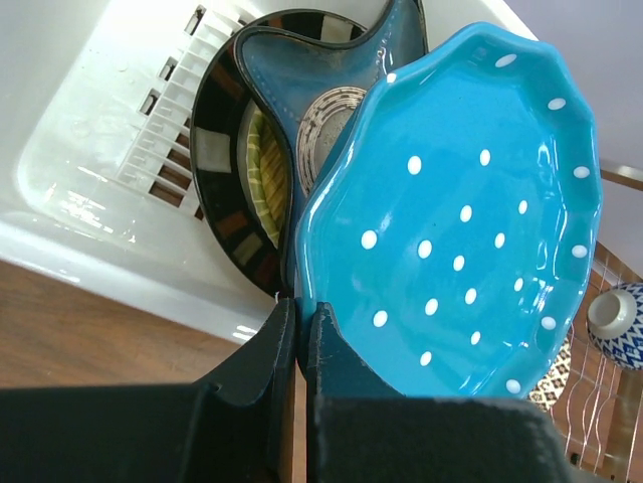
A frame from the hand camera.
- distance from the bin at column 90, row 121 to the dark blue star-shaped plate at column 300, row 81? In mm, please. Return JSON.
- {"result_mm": 157}
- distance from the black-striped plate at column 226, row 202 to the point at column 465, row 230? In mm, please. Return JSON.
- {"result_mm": 145}
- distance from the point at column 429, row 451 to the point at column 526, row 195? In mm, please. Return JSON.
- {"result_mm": 206}
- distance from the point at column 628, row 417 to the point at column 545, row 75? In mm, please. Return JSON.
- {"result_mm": 590}
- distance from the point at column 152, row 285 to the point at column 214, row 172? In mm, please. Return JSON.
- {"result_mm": 102}
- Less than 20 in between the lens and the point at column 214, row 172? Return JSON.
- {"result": true}
